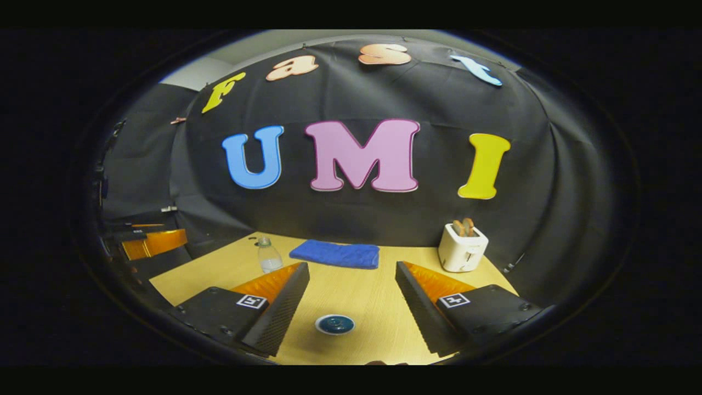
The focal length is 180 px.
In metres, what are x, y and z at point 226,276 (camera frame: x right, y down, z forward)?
(-0.518, 0.346, 0.524)

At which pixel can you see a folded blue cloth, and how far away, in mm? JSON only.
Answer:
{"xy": [336, 254], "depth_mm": 714}

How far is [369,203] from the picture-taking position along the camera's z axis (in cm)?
67.7

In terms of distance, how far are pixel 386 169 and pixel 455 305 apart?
58.2 cm

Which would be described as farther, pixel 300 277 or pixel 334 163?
pixel 334 163

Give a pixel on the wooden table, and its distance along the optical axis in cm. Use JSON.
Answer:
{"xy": [356, 296], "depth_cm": 46.8}

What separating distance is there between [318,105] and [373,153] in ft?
0.992

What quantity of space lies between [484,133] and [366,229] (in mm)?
656

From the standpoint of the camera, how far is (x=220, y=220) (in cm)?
87.6

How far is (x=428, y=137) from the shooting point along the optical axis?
21.03 inches

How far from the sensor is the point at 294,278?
111mm

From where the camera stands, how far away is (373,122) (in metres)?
0.557

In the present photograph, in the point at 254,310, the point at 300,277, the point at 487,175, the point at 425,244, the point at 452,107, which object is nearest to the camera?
the point at 254,310

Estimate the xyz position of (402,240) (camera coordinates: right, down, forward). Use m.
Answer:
(0.222, 0.189, 0.730)

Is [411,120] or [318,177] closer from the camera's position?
[411,120]

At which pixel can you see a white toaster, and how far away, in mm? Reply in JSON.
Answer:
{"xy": [462, 246], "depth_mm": 475}

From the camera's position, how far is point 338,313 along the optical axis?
0.391 metres

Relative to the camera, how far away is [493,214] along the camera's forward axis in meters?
0.567

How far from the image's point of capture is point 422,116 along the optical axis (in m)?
0.512

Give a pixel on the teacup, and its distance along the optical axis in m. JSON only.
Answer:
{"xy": [334, 324], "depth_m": 0.326}

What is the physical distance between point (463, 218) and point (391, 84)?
656 millimetres
